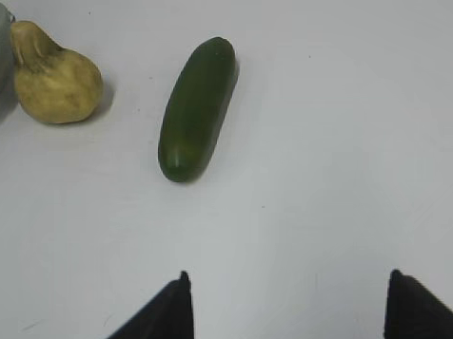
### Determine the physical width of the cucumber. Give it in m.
0.048 m

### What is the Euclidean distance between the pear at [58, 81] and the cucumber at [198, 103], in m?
0.118 m

